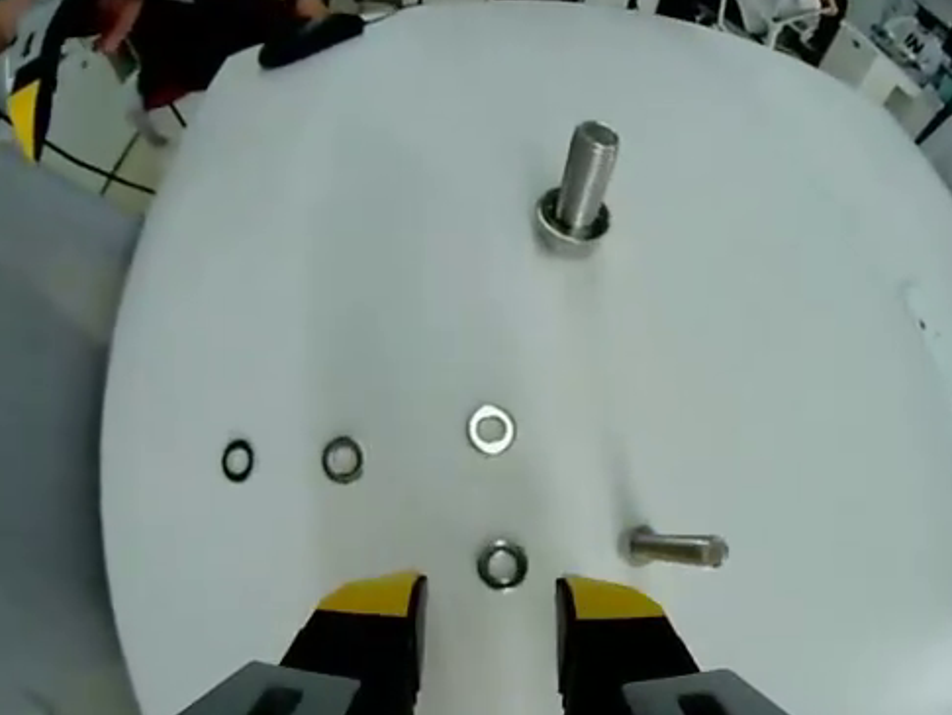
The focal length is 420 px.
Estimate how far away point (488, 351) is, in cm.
17.3
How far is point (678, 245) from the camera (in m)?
0.193
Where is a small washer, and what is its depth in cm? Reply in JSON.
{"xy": [490, 414], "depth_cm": 16.5}
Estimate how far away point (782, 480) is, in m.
0.154
